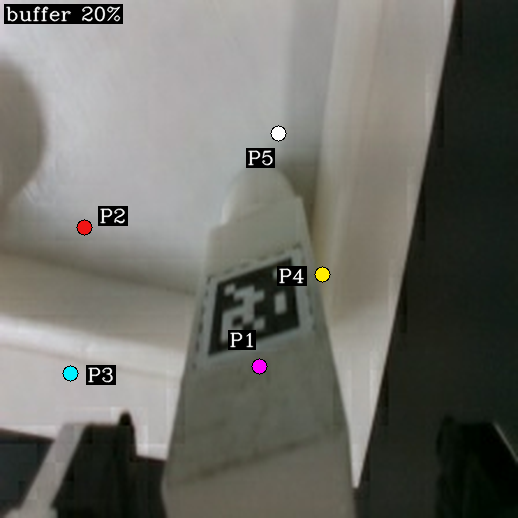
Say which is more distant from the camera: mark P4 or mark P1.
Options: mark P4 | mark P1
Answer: mark P4
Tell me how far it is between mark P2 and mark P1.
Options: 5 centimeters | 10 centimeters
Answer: 10 centimeters
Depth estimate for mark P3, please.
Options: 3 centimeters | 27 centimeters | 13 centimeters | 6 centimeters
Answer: 13 centimeters
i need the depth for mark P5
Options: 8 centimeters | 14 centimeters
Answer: 14 centimeters
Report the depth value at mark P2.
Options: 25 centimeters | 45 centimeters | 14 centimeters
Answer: 14 centimeters
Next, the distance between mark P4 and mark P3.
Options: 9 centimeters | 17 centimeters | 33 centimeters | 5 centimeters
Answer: 9 centimeters
